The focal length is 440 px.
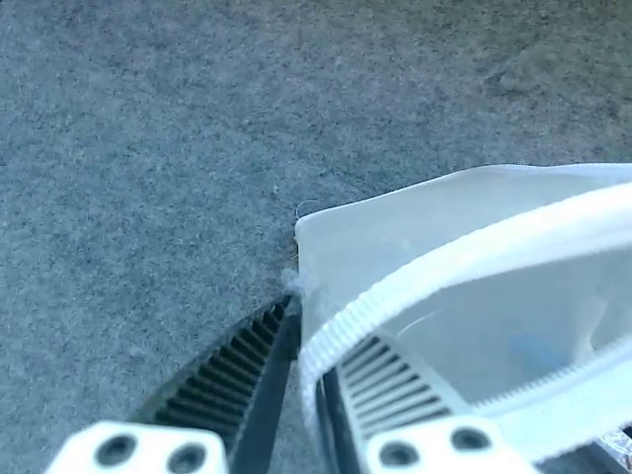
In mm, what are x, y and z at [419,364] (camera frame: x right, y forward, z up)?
(22, 97, -28)

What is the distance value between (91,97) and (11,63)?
0.293ft

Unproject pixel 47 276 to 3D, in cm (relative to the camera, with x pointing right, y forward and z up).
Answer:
(-18.9, 31.5, -2.8)

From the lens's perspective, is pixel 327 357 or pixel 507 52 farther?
pixel 507 52

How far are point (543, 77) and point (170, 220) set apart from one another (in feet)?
0.922

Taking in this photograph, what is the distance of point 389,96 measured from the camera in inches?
12.77

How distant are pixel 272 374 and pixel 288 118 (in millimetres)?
252

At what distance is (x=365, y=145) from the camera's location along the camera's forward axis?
12.43 inches

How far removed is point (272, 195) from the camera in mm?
313

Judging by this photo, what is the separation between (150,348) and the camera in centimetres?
29.2

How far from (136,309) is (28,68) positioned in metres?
0.235

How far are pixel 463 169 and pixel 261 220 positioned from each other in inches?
5.59

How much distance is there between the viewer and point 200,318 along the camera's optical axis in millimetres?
294

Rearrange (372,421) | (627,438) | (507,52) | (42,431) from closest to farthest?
1. (372,421)
2. (627,438)
3. (42,431)
4. (507,52)

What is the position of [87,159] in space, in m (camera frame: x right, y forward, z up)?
(-0.174, 0.339, 0.059)

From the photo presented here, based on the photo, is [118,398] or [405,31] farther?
[405,31]

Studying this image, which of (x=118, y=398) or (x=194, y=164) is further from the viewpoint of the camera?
(x=194, y=164)

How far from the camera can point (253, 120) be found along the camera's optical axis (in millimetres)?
333

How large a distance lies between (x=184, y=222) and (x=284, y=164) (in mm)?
82

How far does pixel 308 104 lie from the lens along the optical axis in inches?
13.02

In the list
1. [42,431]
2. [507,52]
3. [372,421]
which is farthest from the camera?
[507,52]

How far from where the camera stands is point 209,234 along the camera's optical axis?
0.310 metres

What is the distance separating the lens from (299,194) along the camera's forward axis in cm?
31.1
